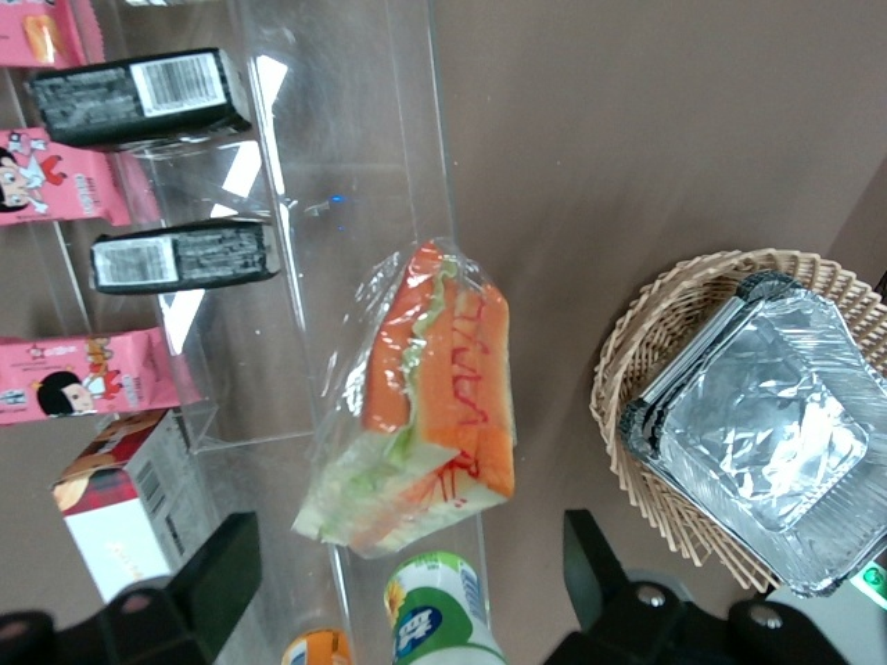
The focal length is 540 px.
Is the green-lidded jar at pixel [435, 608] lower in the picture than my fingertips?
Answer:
Yes.
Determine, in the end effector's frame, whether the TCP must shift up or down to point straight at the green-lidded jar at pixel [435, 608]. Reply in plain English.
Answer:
Move the gripper down.
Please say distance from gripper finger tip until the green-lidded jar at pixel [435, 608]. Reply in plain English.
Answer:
Around 4.6 inches, I'd say.
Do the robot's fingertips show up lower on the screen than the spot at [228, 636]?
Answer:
No.
